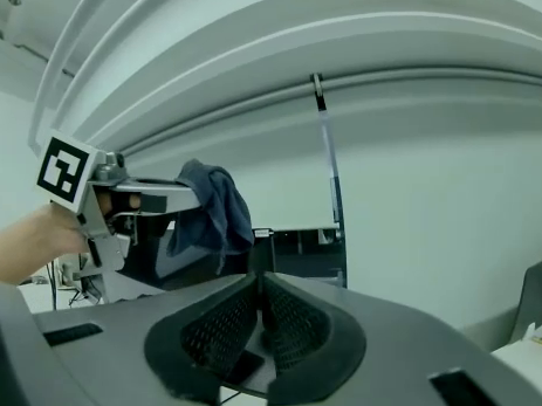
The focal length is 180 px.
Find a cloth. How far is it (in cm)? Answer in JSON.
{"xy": [219, 228], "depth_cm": 21.7}
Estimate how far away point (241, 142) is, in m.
0.81
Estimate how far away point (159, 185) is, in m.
0.19
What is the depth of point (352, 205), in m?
0.60
